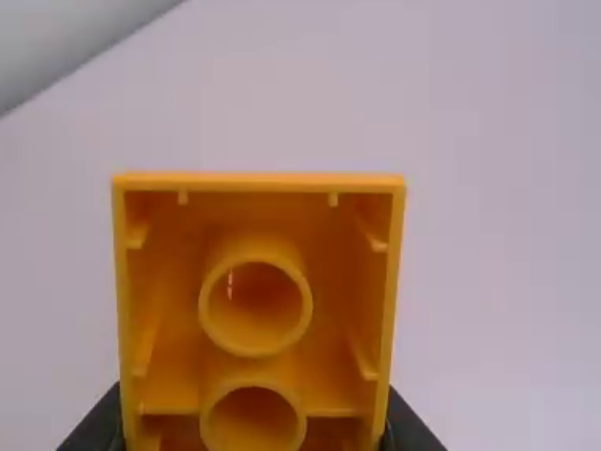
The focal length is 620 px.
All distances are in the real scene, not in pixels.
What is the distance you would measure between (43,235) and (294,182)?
287mm

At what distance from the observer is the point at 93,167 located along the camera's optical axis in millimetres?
343

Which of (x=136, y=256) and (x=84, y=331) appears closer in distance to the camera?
(x=136, y=256)

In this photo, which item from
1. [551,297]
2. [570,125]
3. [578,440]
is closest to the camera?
[578,440]

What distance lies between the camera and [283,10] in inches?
15.86

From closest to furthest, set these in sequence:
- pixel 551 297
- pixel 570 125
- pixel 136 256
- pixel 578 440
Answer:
1. pixel 136 256
2. pixel 578 440
3. pixel 551 297
4. pixel 570 125

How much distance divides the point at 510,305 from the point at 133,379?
265mm

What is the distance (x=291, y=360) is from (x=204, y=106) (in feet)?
0.992

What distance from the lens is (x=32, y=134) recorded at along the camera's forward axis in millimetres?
355

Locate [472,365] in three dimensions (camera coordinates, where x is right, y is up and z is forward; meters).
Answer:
(0.078, -0.064, 0.294)

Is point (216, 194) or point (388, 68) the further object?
point (388, 68)

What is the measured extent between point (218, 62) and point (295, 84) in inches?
2.06

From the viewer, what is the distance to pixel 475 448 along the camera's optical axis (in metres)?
0.278

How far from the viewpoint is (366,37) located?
0.391 meters

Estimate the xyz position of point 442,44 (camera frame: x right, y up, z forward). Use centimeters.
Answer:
(8.8, 11.3, 38.7)

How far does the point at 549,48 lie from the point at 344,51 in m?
0.124

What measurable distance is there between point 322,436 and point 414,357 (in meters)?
0.218

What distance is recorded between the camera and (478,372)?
0.293 metres

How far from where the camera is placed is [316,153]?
34.8 centimetres

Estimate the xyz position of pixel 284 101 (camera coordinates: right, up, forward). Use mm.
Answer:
(-10, 74, 366)

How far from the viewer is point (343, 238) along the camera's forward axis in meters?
0.080

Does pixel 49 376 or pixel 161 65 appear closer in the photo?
pixel 49 376

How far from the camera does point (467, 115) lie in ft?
1.184
